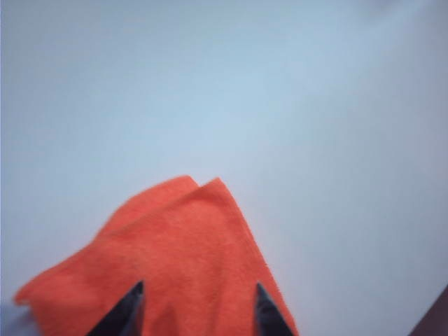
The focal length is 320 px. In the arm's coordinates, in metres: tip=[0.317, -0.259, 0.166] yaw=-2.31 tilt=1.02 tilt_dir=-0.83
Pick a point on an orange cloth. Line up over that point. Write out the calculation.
Orange cloth: pixel (176, 259)
Where the gripper would land: (183, 320)
Gap right in the image ≈ -0.007 m
Gap up in the image ≈ 0.034 m
Image right, in the arm's axes = (cos(yaw), sin(yaw)) = (cos(-2.31), sin(-2.31)) = (-0.674, -0.739)
Image up, in the arm's axes = (-sin(yaw), cos(yaw)) = (0.739, -0.674)
Move = gap right × image right + gap up × image up = -0.007 × (-0.674, -0.739) + 0.034 × (0.739, -0.674) = (0.030, -0.018) m
New position = tip + move = (0.317, -0.259) + (0.030, -0.018) = (0.347, -0.277) m
Length of the move = √(0.030² + (-0.018)²) = 0.035 m
Lined up before moving (within 0.02 m)? 0.035 ≥ 0.02, so no
